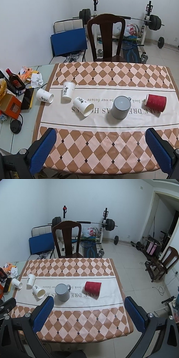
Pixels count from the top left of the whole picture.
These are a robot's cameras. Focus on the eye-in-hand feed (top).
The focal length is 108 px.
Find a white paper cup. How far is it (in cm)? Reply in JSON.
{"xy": [84, 107], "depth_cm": 49.0}
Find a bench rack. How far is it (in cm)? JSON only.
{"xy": [147, 12], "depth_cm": 139.0}
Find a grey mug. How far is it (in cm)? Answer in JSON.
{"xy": [121, 107], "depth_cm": 45.0}
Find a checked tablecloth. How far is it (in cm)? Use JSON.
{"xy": [103, 146], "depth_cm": 45.5}
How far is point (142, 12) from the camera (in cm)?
158.8
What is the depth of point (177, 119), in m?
0.505
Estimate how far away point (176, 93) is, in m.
0.600
